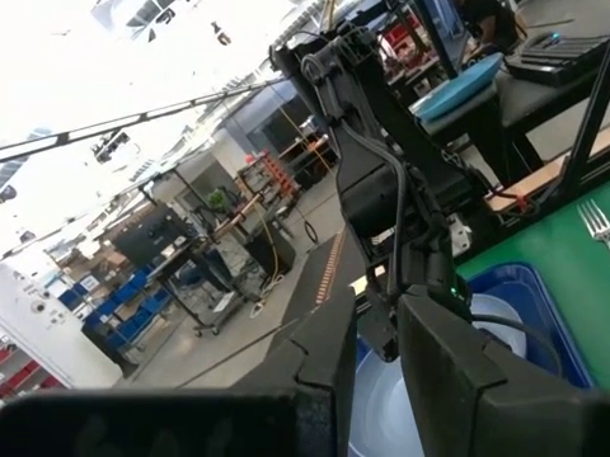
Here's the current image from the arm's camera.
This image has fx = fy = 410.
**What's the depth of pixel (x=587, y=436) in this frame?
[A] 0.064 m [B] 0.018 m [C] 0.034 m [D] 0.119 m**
[C]

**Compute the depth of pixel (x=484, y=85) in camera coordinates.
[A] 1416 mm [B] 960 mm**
[B]

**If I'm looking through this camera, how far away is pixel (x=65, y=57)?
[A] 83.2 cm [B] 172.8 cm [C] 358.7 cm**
[C]

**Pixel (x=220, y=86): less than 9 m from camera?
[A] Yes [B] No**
[A]

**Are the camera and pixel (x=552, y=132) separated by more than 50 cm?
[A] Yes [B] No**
[A]

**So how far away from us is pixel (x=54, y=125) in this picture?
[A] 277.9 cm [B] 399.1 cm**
[B]

